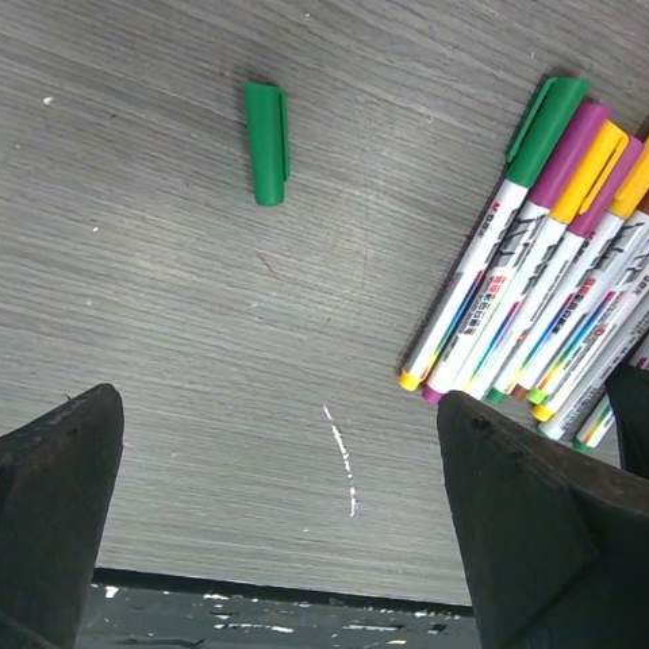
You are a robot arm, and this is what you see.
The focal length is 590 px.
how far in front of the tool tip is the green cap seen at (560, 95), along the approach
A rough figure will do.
12 cm

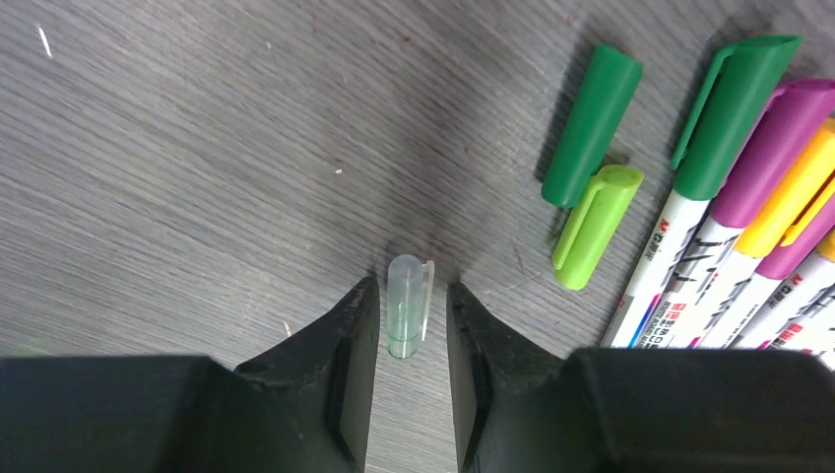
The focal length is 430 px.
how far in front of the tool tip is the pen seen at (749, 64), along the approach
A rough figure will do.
1 cm

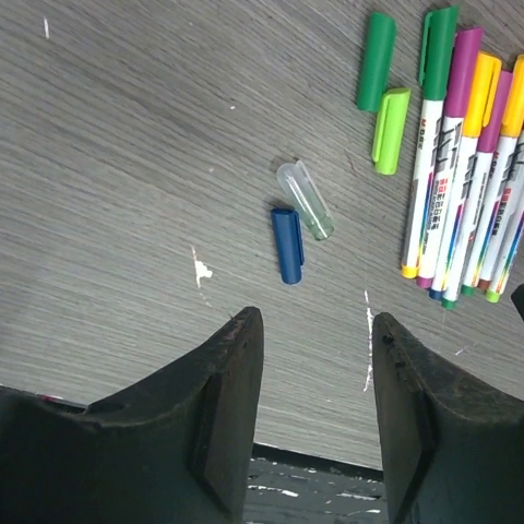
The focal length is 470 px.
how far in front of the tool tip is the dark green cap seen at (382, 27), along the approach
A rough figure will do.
13 cm

